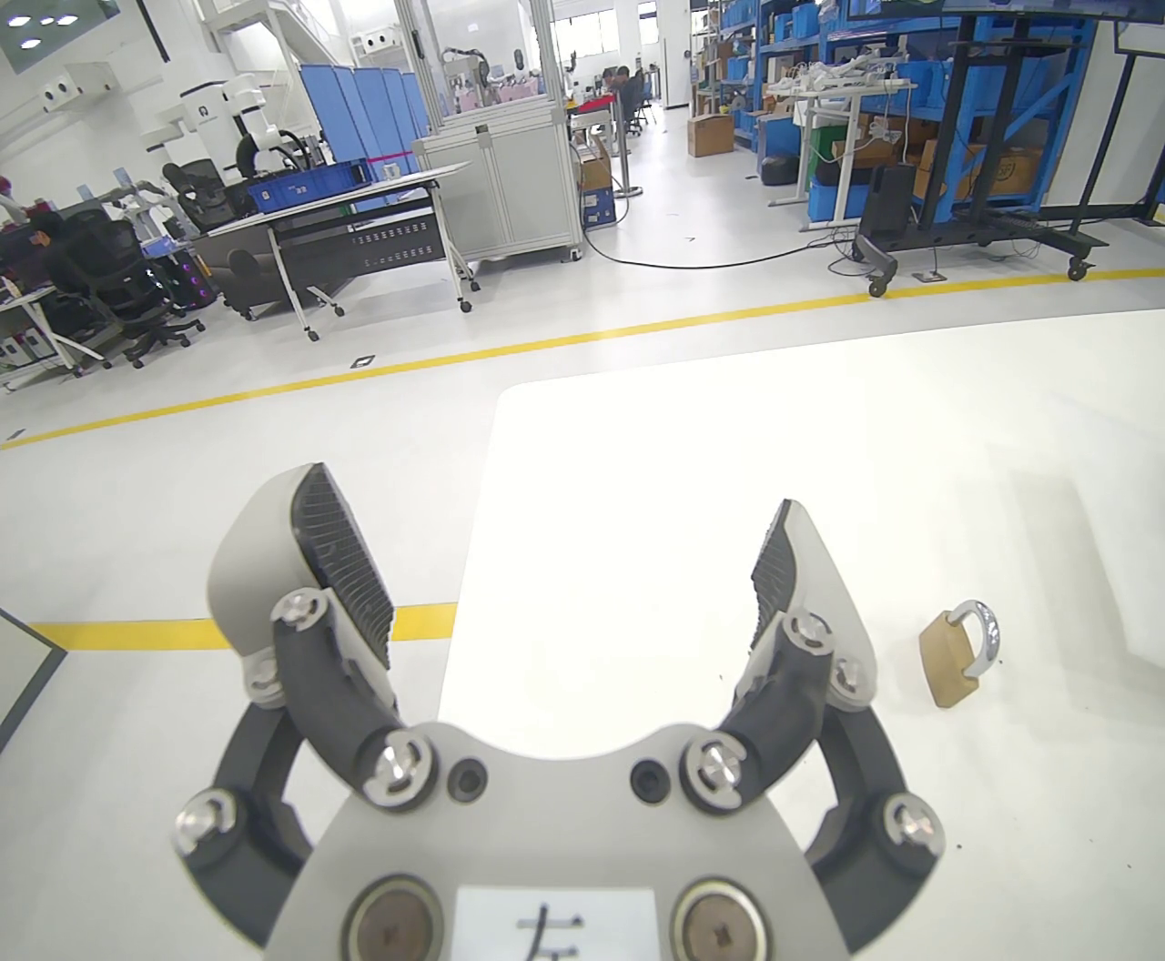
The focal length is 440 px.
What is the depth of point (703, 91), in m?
5.67
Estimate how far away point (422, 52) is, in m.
2.30
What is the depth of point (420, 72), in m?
2.38
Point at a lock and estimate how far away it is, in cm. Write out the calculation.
Position in the image: (952, 669)
Opposite edges: (949, 611), (974, 690)
Span in pixels = √((974 - 949)² + (690 - 611)²) = 83 px
True span ≈ 4.3 cm
Distance = focal length · true span / span in pixels = 440 · 4.3 / 83 = 22.8 cm
